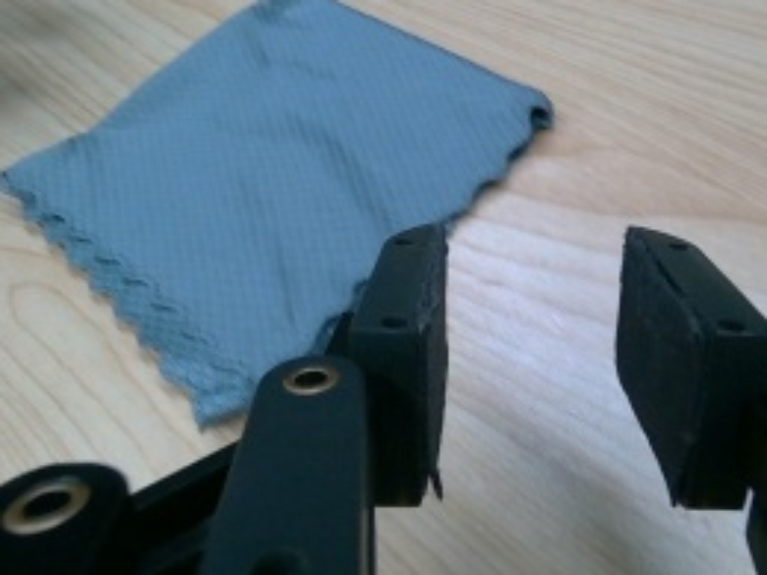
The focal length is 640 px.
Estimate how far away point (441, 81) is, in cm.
20.1
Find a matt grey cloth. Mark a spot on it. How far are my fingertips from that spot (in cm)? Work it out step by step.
Where the fingertips would meet: pixel (533, 296), depth ≈ 11.2 cm
Matt grey cloth: pixel (317, 134), depth ≈ 19.6 cm
Ahead = object depth − fingertip depth = 19.6 − 11.2 = 8.4 cm
Right of the fingertips ≈ -5.9 cm
Down from the fingertips ≈ -4.5 cm
Total distance = √(ahead² + right² + down²) = √(8.4² + (-5.9)² + (-4.5)²) = 11.2 cm
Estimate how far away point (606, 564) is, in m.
0.118
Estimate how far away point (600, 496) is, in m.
0.125
